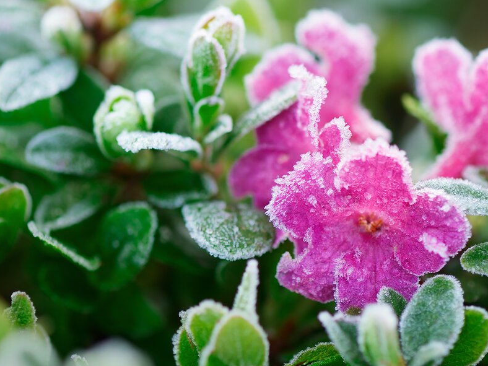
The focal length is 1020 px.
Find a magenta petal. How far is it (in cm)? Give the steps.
Position in the image: (443, 79)
Edges: (438, 39), (449, 131)
Apparent size = sqrt((449 - 438)^2 + (131 - 39)^2) = 93 px
Real size: about 1.4 cm
Distance = focal length * real size / apparent size = 1020 * 1.4 / 93 = 15.4 cm
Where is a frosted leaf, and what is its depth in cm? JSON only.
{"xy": [468, 196], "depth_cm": 12.6}
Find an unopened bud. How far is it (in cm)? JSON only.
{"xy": [121, 117], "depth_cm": 13.6}
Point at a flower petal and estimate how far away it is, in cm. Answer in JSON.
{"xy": [431, 234], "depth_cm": 12.5}
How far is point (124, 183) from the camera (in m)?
0.15
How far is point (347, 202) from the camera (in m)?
0.13
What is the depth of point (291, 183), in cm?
12.5
